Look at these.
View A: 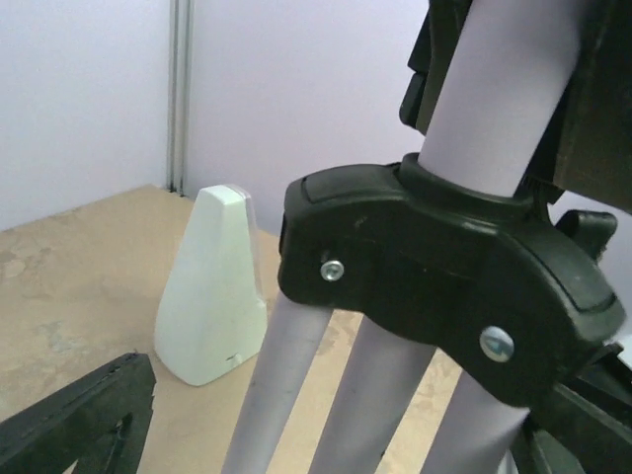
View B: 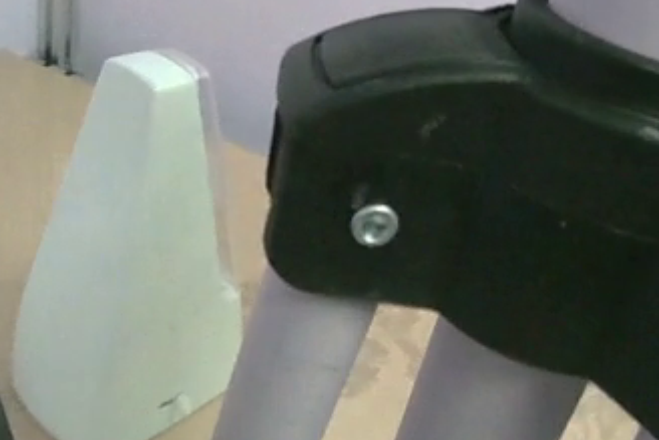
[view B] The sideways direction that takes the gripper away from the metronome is right.
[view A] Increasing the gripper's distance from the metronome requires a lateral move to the right.
